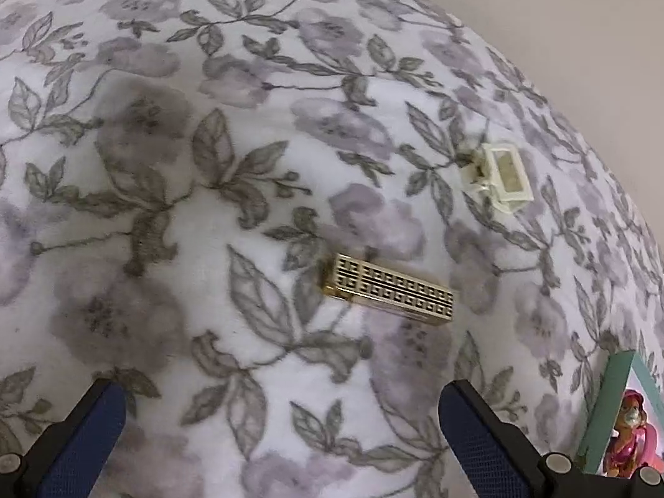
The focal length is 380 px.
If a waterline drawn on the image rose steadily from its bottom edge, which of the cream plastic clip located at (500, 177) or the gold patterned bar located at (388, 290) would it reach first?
The gold patterned bar.

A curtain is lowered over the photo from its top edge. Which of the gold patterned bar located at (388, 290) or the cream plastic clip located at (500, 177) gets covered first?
The cream plastic clip.

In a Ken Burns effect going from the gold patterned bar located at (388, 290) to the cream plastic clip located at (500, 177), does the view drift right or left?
Right.

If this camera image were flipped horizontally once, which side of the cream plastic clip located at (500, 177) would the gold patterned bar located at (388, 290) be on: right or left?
Right.

